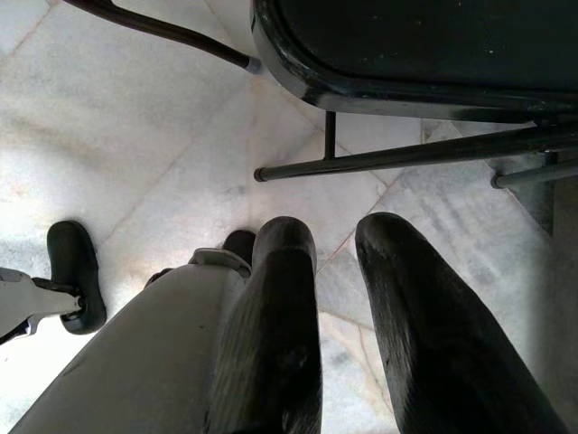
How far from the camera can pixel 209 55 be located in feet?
2.000

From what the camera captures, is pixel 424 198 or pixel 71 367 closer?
pixel 71 367

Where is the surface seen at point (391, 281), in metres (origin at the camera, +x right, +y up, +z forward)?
(0.020, -0.014, 0.073)

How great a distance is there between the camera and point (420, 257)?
0.243 ft

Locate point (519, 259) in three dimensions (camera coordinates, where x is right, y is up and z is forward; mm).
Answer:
(422, -83, 666)

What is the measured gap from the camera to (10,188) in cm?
61.1

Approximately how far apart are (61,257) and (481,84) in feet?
2.128

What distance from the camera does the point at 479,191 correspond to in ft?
2.139

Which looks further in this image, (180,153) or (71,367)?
(180,153)

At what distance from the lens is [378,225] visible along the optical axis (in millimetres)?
92

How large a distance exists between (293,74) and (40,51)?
59.3cm

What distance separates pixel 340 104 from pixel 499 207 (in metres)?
0.556

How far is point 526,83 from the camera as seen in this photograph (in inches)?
8.89

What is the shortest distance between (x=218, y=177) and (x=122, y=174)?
0.161 m

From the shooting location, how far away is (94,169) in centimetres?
61.3

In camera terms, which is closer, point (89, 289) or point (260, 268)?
point (260, 268)

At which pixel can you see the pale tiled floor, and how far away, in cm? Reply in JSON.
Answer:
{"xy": [108, 127], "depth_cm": 61.0}

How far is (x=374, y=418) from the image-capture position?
0.656 m
